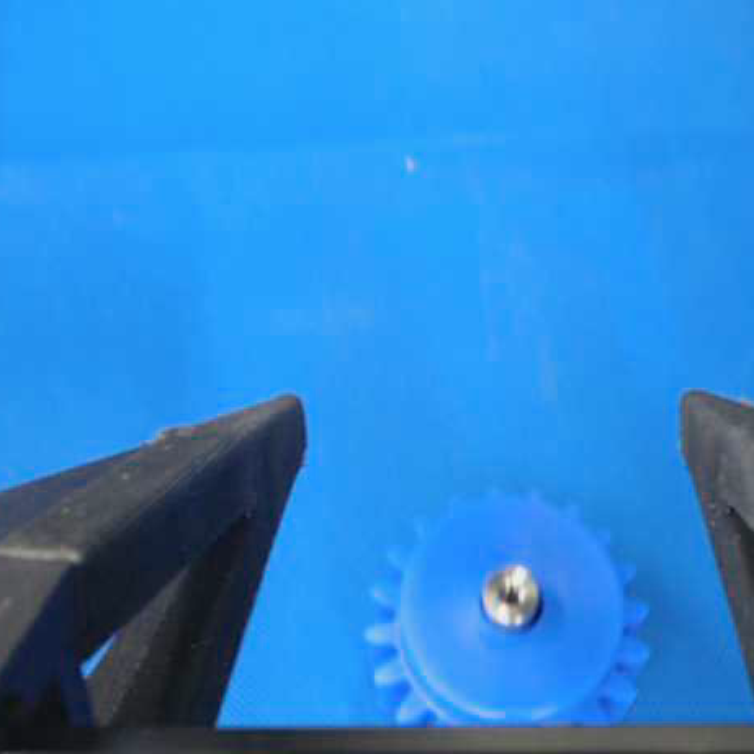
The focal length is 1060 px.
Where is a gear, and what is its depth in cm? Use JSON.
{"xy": [471, 655], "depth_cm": 22.0}
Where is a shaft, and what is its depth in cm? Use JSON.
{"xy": [509, 594], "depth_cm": 22.4}
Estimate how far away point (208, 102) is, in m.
0.341
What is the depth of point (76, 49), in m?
0.350
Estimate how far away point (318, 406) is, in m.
0.291
